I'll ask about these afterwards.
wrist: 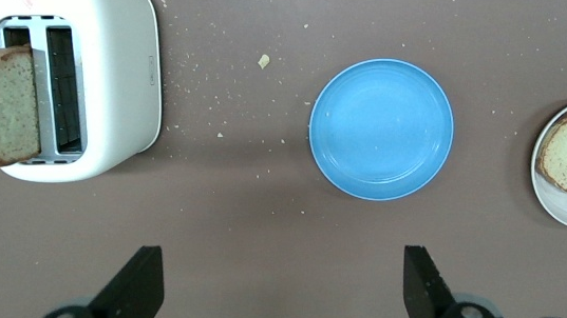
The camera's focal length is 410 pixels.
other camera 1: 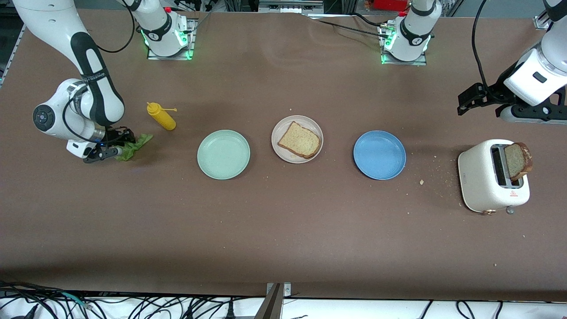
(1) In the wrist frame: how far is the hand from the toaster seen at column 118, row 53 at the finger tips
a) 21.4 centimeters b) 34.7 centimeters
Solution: b) 34.7 centimeters
